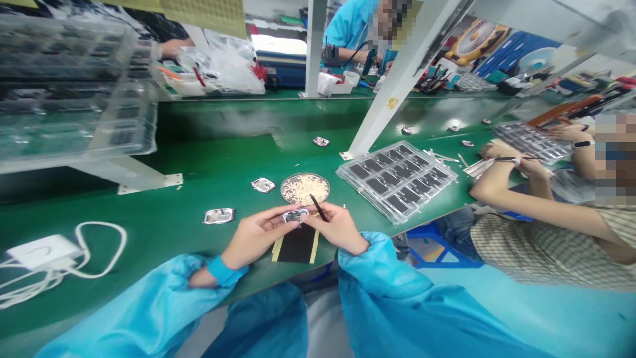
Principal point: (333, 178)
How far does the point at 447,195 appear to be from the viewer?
0.465 meters

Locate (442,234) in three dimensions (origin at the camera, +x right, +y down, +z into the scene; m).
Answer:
(0.489, 0.337, 0.695)

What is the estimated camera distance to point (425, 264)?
93.8 centimetres

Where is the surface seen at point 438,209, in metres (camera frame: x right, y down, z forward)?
(0.294, 0.119, 0.435)

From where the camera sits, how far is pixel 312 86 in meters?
0.608

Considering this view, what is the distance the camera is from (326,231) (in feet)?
0.882

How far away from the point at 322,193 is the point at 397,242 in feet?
2.390

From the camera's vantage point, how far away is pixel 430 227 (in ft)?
2.531

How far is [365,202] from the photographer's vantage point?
1.299ft

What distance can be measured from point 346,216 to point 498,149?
0.656m

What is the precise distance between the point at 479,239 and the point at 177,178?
3.220ft

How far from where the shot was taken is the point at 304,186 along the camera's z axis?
381 millimetres

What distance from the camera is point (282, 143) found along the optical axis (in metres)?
0.481

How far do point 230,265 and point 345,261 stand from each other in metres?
0.177

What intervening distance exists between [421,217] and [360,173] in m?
0.218

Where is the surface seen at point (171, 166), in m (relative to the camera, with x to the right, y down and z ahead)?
(-0.410, -0.037, 0.389)

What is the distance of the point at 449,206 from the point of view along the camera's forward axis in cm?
45.3

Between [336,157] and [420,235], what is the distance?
73.2 centimetres
